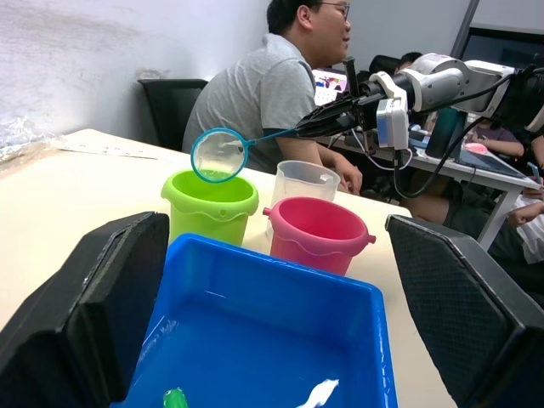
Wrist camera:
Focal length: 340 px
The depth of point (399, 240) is 3.6 in.
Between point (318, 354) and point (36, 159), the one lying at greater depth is point (36, 159).
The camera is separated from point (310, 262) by 14.5 in.
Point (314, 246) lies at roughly 14.1 in from the camera.
